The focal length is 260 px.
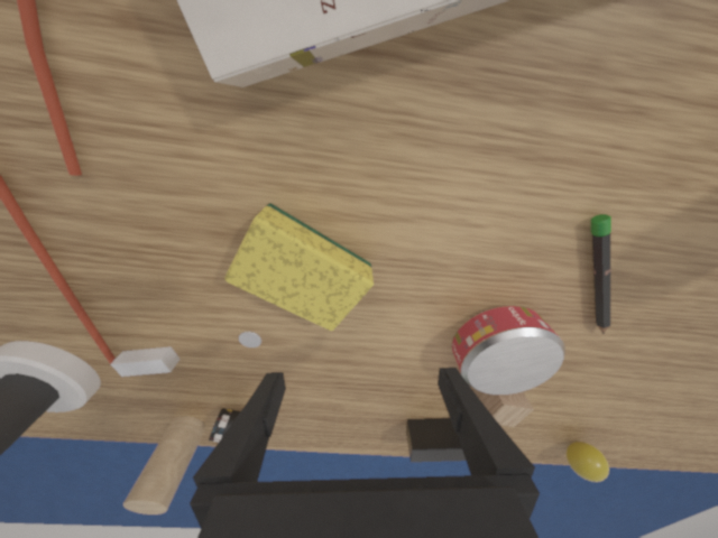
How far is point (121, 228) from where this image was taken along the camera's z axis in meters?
0.184

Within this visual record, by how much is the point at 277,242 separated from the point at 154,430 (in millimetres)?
360

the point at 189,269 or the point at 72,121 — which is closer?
the point at 72,121

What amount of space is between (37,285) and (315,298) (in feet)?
0.768

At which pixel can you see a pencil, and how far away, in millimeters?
[601,268], 194 millimeters

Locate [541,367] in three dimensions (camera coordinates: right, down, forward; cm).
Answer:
(15.4, 8.3, 21.5)

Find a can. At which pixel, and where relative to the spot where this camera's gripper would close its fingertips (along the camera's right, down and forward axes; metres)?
(507, 350), offset (0.117, 0.008, 0.070)

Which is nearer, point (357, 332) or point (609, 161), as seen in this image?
point (609, 161)

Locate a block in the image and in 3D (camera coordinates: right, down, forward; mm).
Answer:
(506, 407), at (144, 135, 249)

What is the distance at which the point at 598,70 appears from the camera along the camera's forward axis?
5.41 inches

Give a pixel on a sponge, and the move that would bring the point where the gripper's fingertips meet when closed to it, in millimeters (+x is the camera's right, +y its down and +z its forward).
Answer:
(300, 269), offset (-40, -57, 35)

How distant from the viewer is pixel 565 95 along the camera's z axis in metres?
0.144

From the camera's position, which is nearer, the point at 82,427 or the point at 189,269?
the point at 189,269

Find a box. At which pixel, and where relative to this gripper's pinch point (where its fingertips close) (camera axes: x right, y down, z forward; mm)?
[433, 441], offset (86, 145, 165)

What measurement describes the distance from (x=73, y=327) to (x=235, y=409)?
178 mm

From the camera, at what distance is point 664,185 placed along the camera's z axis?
0.170 meters

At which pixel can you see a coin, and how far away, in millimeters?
(250, 339), 242 millimeters

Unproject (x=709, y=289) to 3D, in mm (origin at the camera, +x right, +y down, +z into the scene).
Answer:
(298, 18, 217)

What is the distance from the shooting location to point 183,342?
0.246 metres

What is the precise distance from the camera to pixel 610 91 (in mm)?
143

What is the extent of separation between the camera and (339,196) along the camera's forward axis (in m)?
0.173

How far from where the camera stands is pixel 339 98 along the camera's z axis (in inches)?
5.64

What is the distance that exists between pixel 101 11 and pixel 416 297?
24.9cm
